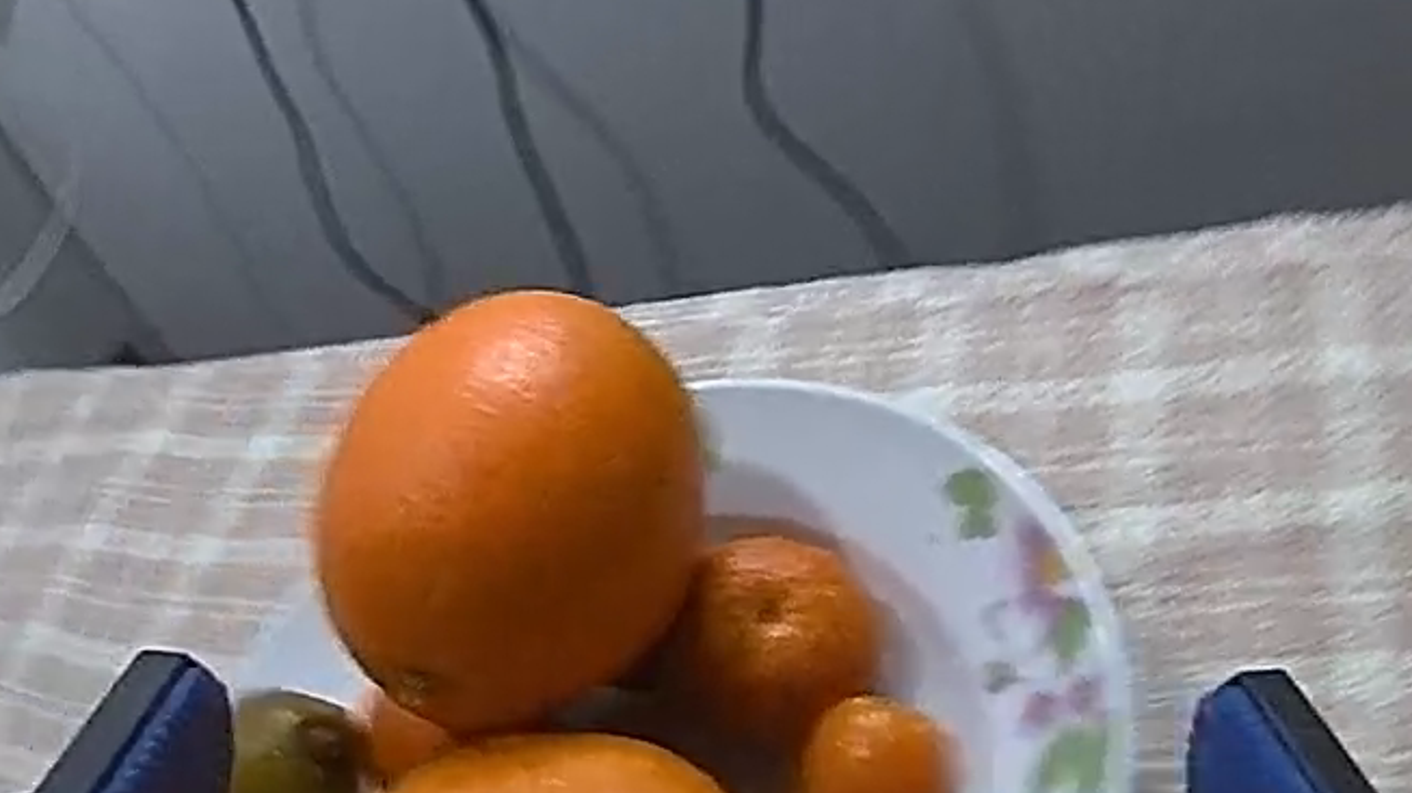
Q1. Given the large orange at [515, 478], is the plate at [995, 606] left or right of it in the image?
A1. Right

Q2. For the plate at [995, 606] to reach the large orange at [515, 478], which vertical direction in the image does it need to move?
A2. Up

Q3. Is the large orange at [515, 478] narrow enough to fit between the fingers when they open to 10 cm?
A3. Yes

